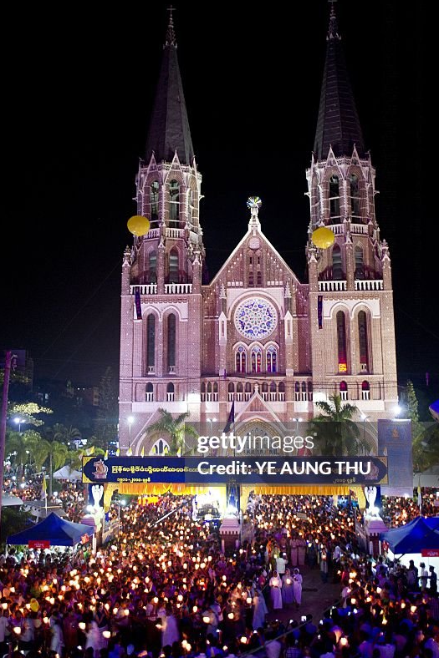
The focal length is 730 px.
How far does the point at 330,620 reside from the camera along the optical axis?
14493 millimetres

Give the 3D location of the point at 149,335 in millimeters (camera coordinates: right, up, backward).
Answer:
(-5999, -526, -62517)

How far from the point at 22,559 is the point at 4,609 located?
9.45m

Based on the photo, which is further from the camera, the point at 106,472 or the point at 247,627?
the point at 106,472

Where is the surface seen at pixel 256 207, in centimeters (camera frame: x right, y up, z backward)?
(324, 1070, -6362)

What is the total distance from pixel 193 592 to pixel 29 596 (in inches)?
155

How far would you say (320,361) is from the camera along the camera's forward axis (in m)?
59.4

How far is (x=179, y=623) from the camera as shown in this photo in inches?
585

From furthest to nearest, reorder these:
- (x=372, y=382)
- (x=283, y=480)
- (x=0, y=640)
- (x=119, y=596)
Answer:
(x=372, y=382), (x=283, y=480), (x=119, y=596), (x=0, y=640)

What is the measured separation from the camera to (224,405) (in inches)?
2362

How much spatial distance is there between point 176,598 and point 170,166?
53.8 metres

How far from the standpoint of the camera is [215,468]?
31.5 meters

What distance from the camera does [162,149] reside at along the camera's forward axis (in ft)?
223

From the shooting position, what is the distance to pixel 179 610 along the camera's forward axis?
15846mm

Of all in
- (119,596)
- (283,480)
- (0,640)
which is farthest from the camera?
(283,480)

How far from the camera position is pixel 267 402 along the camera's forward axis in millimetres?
59782

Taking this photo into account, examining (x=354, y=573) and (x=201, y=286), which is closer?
(x=354, y=573)

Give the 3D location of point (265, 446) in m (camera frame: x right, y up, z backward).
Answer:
(2.54, -6.48, -40.23)

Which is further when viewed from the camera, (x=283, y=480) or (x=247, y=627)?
(x=283, y=480)

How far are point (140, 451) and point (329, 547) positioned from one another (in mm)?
33784

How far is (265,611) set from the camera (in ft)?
59.6

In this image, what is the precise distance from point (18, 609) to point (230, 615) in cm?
438

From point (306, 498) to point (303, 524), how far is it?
16232 millimetres
